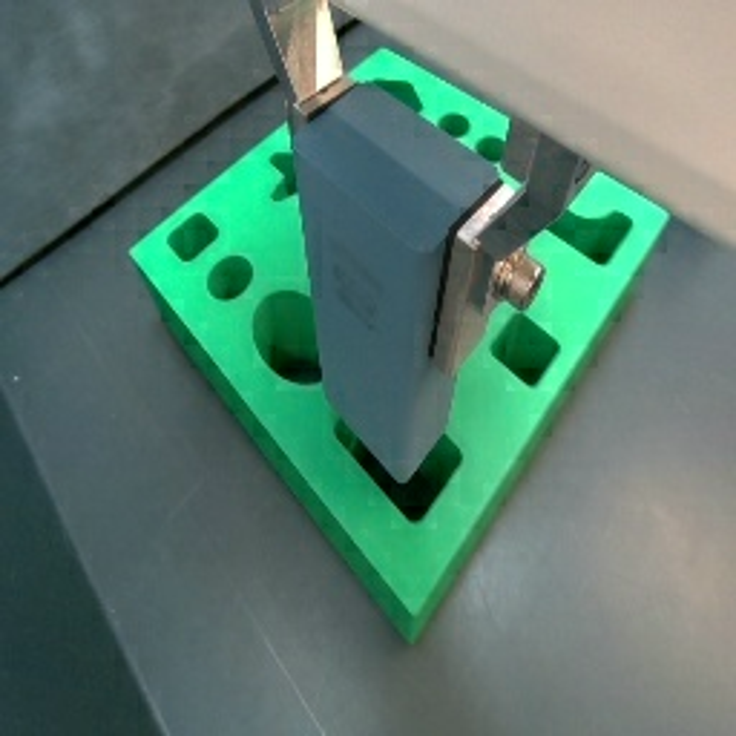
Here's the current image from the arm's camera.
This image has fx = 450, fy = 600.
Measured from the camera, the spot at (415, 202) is 11.4 centimetres away.
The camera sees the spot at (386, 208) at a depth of 11.4 centimetres.
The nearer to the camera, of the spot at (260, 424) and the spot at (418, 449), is the spot at (418, 449).
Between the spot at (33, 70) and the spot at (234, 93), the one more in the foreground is the spot at (33, 70).
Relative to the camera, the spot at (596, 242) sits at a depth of 27.2 centimetres.
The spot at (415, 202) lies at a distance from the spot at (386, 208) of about 0.7 centimetres.
